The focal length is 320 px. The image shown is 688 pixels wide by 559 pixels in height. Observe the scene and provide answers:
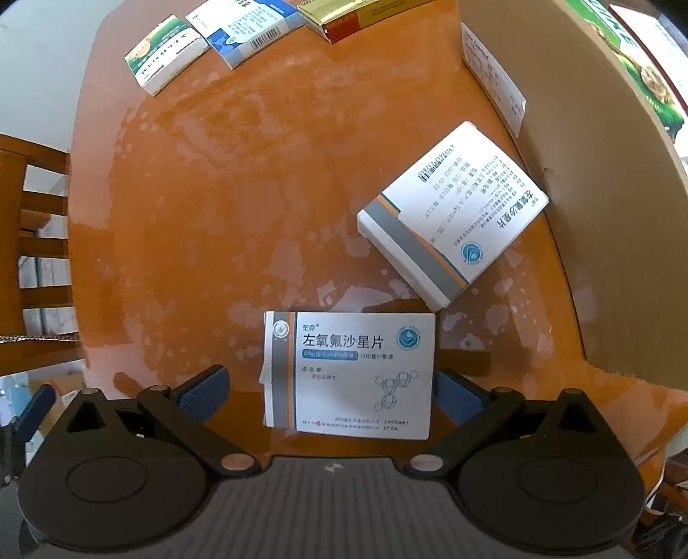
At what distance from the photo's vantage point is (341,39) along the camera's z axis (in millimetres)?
197

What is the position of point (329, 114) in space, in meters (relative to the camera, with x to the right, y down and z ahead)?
(-0.009, -0.123, 0.196)

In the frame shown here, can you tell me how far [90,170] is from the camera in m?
0.246

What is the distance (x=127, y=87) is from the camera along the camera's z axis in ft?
0.805

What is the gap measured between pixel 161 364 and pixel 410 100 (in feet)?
0.864

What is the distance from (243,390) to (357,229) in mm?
127

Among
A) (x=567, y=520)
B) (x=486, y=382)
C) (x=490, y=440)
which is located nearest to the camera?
(x=567, y=520)

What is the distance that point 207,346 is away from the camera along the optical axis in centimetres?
20.5

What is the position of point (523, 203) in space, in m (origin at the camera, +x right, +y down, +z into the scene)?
(0.085, -0.042, 0.128)

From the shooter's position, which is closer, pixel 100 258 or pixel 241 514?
pixel 241 514

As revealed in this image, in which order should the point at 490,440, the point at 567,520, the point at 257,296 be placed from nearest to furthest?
1. the point at 567,520
2. the point at 490,440
3. the point at 257,296

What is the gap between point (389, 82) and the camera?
0.189 m

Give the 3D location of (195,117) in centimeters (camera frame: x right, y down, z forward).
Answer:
(-12.4, -14.9, 21.9)

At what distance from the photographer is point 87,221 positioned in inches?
9.50

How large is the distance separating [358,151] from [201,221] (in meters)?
0.120

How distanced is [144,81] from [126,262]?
0.177m

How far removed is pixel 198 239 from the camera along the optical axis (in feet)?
0.690

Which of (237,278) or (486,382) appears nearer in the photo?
(486,382)

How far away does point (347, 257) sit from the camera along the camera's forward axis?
0.189 m

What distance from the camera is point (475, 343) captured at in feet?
0.561

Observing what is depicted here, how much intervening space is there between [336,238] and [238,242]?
0.066 meters

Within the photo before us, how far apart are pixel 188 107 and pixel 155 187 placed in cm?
7.7

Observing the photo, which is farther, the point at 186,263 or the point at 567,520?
the point at 186,263
